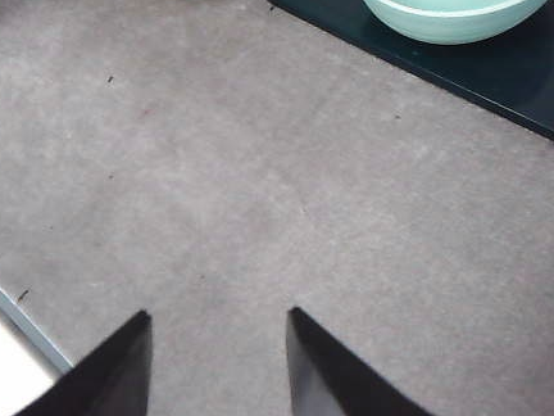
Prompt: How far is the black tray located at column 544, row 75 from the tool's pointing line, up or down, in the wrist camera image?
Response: 17 mm up

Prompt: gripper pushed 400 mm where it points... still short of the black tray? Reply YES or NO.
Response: NO

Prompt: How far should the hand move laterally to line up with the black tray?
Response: 175 mm right

